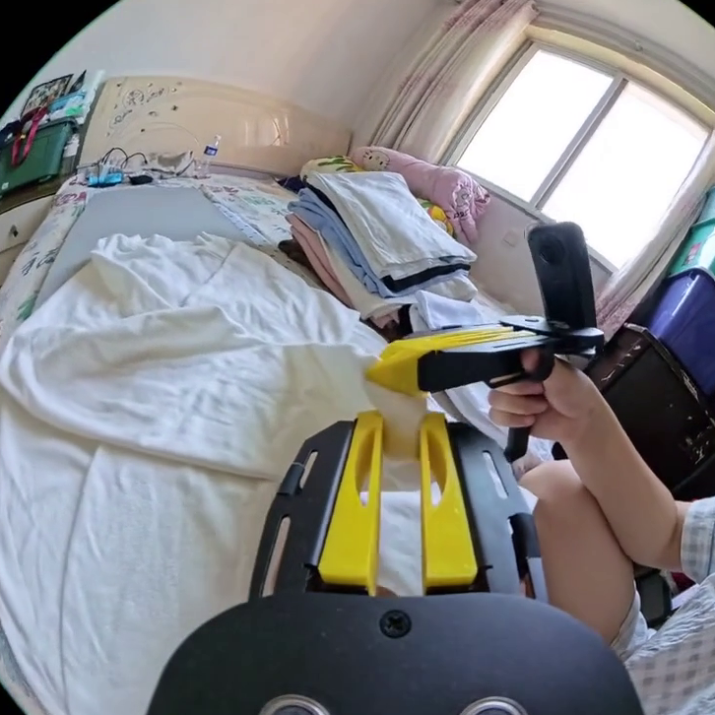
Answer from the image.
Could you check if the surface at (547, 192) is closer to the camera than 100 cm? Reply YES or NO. NO
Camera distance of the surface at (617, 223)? 140.2 cm
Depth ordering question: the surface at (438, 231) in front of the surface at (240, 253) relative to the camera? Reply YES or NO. NO
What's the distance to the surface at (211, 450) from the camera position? 25.8 cm
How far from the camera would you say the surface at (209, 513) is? 20.7 cm
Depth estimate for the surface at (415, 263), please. 67.5 cm
